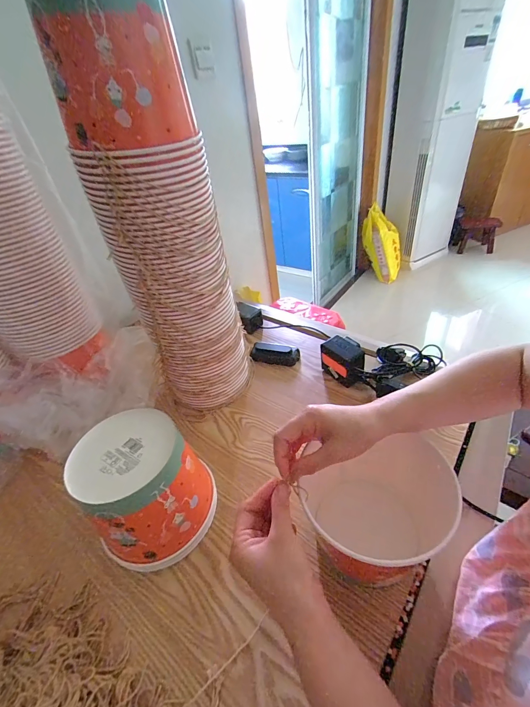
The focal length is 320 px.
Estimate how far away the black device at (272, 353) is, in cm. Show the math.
Edge pixels: (250, 351), (300, 358)
Actual size ≈ 11.1 cm
Size in pixels = sqrt((300 - 250)^2 + (358 - 351)^2) = 50 px
Distance from the camera = focal length * actual size / size in pixels = 320 * 11.1 / 50 = 71.0 cm
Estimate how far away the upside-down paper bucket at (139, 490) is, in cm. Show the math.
Edge pixels: (99, 423), (187, 555)
Actual size ≈ 21.0 cm
Size in pixels = sqrt((187 - 99)^2 + (555 - 423)^2) = 159 px
Distance from the camera = focal length * actual size / size in pixels = 320 * 21.0 / 159 = 42.3 cm
